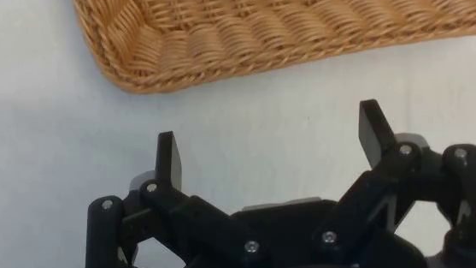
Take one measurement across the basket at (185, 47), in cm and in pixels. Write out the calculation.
Actual size ~ 23.6 cm
Opposite edges: (86, 39), (439, 39)
Apparent size = 439 - 86 = 353 px
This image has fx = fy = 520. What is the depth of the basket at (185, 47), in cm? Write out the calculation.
Distance = focal length * actual size / apparent size = 520 * 23.6 / 353 = 34.8 cm
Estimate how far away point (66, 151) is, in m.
0.466
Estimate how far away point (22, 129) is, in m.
0.455
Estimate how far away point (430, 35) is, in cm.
34.8
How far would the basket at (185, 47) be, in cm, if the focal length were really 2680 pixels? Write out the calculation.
Distance = focal length * actual size / apparent size = 2680 * 23.6 / 353 = 179.2 cm
